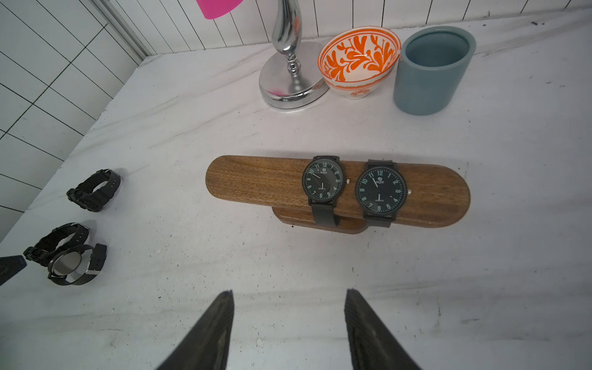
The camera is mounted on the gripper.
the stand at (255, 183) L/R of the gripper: Left
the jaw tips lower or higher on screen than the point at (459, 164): Lower
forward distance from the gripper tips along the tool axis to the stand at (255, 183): 13.9 cm
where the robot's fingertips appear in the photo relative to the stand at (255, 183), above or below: Below
